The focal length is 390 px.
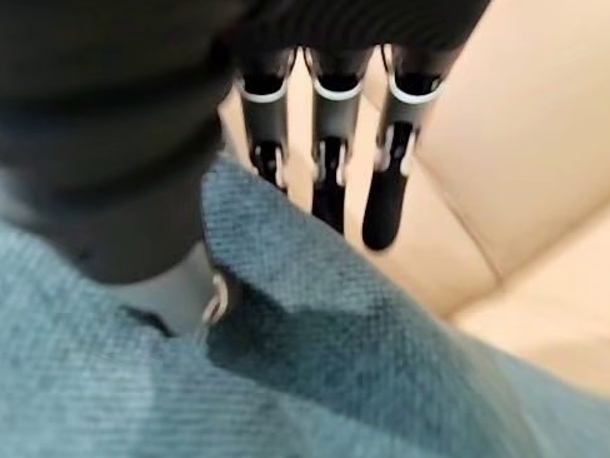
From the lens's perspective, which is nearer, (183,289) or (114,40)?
(114,40)

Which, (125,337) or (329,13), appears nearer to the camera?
(329,13)

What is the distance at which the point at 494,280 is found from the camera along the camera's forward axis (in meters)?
0.41

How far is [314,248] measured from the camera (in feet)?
0.34

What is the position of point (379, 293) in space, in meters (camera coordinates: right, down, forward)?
(0.020, 0.017, 0.105)

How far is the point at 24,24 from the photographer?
0.130ft

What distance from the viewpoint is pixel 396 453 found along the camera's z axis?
95 mm

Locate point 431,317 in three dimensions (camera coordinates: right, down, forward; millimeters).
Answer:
(35, 24, 108)

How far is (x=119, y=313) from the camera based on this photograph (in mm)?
89

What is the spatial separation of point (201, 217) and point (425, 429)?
74mm

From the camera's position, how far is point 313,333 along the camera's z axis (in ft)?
0.33

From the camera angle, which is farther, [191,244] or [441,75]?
[441,75]

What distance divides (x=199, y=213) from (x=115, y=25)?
3.6cm

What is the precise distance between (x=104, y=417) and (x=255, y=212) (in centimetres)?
5.6

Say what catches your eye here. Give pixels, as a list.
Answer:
- cushion (336, 388)
- tufted backrest (571, 101)

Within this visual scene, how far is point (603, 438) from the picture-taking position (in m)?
0.13

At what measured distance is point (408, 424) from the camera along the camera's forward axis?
9.7 cm
